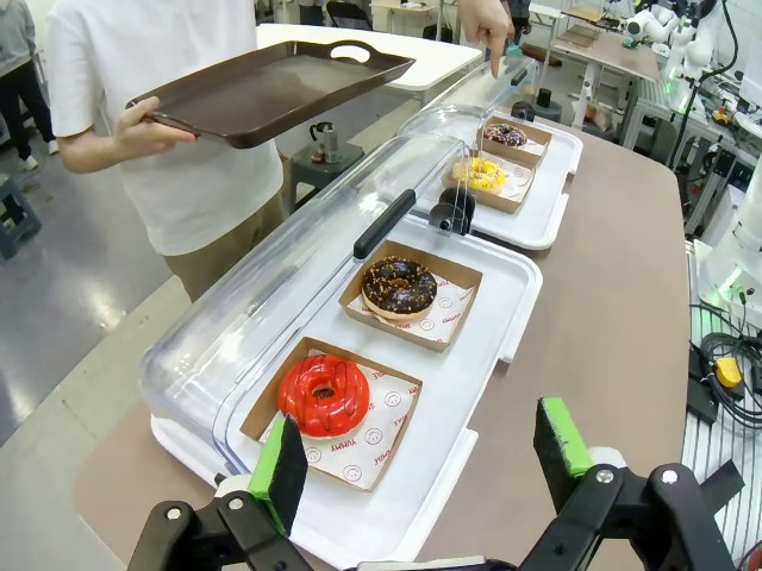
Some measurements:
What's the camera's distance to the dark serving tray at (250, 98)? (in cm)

54.1 centimetres.

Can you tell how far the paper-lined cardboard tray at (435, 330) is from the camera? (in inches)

20.2 inches.

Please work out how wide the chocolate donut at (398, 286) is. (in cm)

8.9 centimetres.

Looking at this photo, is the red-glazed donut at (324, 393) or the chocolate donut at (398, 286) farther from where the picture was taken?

The chocolate donut.

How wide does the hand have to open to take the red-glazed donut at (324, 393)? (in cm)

8.9 centimetres.

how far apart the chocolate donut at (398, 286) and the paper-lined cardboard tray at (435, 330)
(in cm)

6.9 centimetres.

